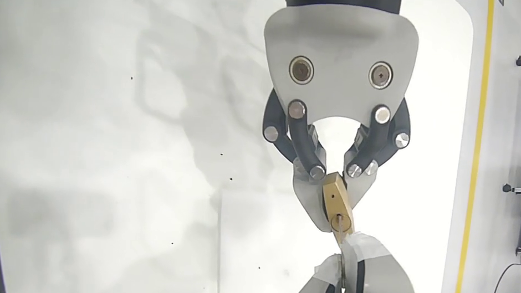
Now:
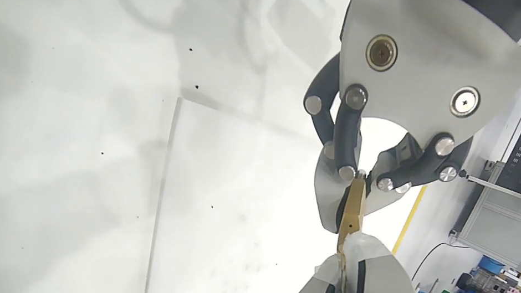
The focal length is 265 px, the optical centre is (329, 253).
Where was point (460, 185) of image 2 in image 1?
[510, 200]
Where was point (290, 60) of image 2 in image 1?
hidden
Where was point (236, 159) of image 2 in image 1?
[271, 224]
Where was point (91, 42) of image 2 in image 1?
[154, 168]
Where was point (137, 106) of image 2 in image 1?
[192, 203]
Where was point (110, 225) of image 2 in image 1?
out of view
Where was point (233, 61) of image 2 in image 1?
[254, 154]
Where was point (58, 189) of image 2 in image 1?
[144, 275]
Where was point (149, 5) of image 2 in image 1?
[188, 133]
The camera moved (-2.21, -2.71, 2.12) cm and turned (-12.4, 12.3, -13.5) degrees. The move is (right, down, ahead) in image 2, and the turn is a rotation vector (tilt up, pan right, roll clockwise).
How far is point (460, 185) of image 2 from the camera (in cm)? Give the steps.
Match in image 1: (510, 200)
Lens distortion: small
Corrected for the turn = (510, 200) rotated by (12.4, -12.3, 13.5) degrees = (456, 183)
Shift in x = 456 - 460 = -4 px, too small to triangulate
Estimated depth ~ 263.2 cm
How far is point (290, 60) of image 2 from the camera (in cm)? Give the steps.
Match in image 1: hidden, so can't triangulate
Estimated depth ~ 23.0 cm
